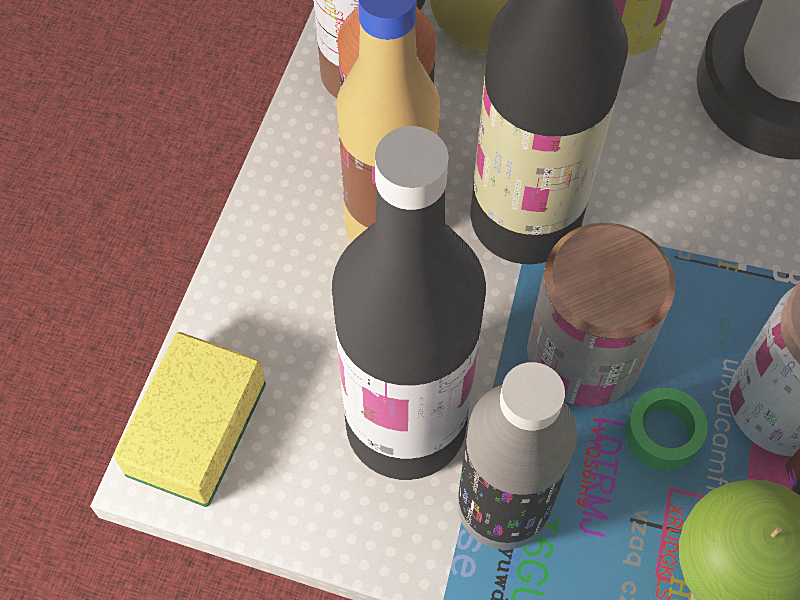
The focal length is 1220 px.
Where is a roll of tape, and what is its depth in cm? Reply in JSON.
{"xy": [677, 407], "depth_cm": 75.7}
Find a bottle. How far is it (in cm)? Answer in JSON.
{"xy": [516, 457], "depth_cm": 60.5}
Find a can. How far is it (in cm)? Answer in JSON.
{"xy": [600, 310], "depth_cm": 67.7}
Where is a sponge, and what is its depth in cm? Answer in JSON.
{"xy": [191, 419], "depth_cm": 72.8}
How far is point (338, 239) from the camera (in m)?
0.82
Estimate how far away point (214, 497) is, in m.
0.74
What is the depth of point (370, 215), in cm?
76.8
